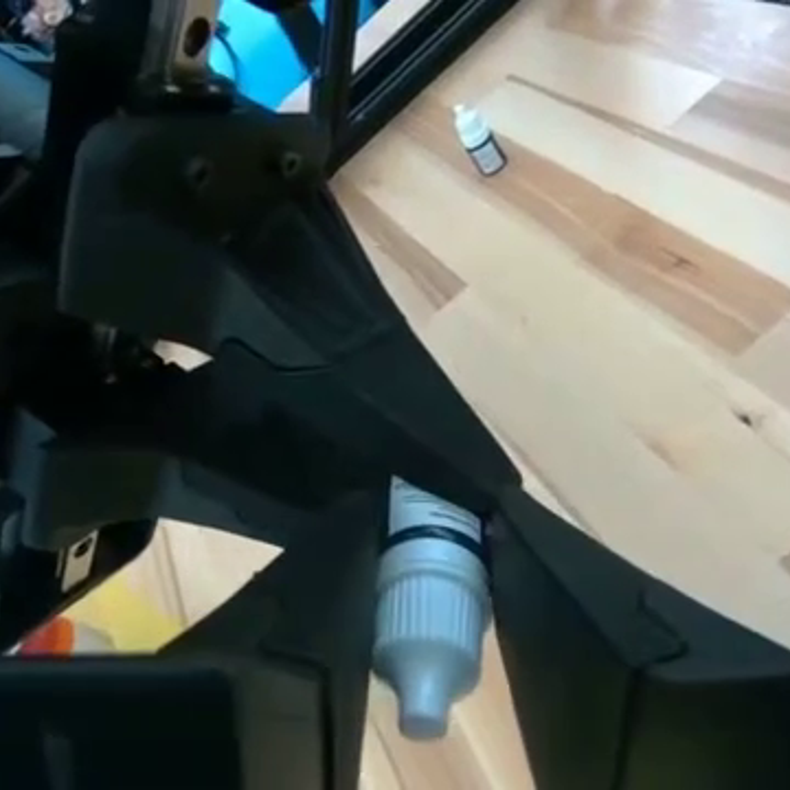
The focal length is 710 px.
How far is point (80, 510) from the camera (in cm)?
12.9
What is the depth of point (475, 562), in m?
0.100
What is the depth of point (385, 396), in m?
0.110
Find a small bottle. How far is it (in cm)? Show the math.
Position in the image: (472, 132)
Opposite edges: (458, 107), (498, 172)
Size in the image = √((498 - 458)² + (172 - 107)²) = 76 px
Physical size ≈ 5.0 cm
Depth = focal length · physical size / size in the image = 710 · 5.0 / 76 = 46.7 cm
